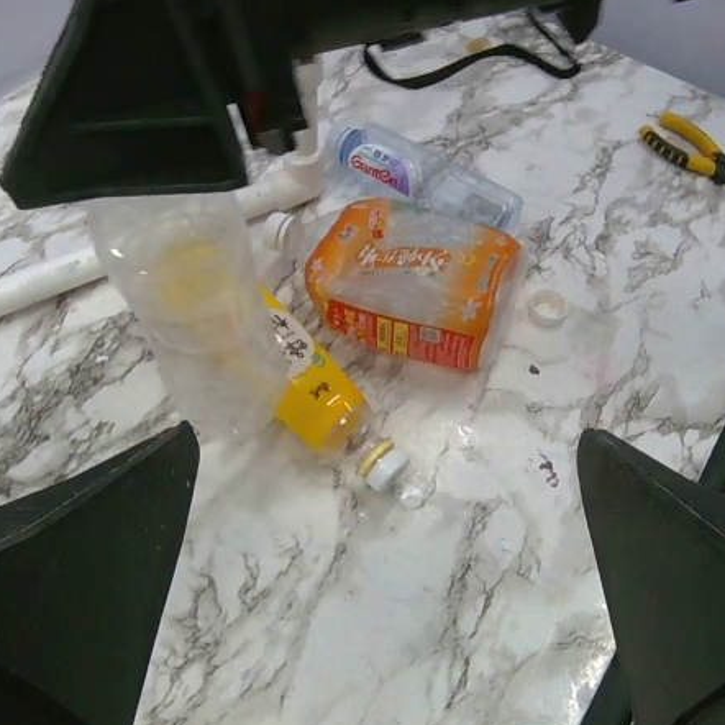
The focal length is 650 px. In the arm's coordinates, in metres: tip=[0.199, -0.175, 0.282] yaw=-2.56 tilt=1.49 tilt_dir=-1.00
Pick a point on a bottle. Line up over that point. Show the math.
Bottle: at (394, 166)
Going straight down, the gripper lands at: (373, 664)
Error right in the image ~ 0.004 m
Error up in the image ~ 0.370 m
Image right, in the arm's axes = (cos(yaw), sin(yaw)) = (cos(-2.56), sin(-2.56)) = (-0.836, -0.549)
Image up, in the arm's axes = (-sin(yaw), cos(yaw)) = (0.549, -0.836)
Move = error right * image right + error up * image up = 0.004 * (-0.836, -0.549) + 0.370 * (0.549, -0.836) = (0.200, -0.312) m
New position = tip + move = (0.199, -0.175) + (0.200, -0.312) = (0.399, -0.487) m
Length of the move = sqrt(0.200**2 + (-0.312)**2) = 0.371 m
Lined up already (within 0.02 m)? 0.371 >= 0.02, so no
